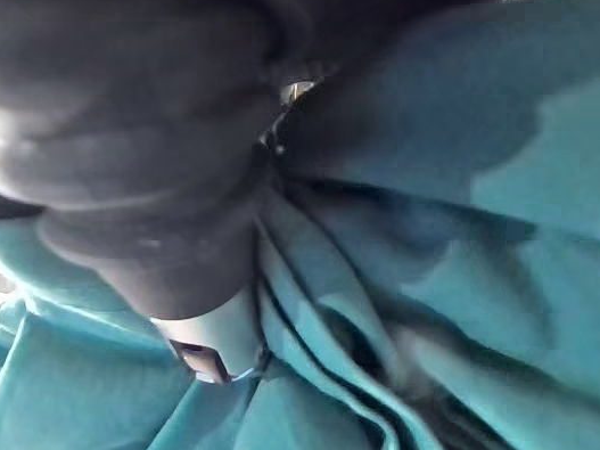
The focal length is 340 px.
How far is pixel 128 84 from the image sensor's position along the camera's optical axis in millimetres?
39

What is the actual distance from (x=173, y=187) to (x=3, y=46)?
0.90 inches

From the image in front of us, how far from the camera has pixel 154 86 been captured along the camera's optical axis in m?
0.04

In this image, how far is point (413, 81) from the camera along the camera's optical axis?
0.06 metres

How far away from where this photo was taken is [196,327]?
0.225 ft

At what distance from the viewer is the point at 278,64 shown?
0.175 feet

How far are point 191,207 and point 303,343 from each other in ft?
0.12

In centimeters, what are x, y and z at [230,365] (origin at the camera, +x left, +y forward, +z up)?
(1.6, 7.8, -3.2)

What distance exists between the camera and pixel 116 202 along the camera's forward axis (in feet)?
0.16

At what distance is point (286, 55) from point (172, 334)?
55 mm

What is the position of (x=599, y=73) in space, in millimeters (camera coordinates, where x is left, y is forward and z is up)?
(-42, 46, 21)

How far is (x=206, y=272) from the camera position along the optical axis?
0.204ft

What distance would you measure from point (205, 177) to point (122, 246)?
0.67 inches

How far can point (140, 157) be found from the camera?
0.149 feet

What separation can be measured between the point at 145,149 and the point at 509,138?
0.05 metres

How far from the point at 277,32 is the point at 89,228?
1.57 inches

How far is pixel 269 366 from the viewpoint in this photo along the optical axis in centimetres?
8.2

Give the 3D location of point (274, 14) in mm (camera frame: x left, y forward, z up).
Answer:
(3, 45, 27)
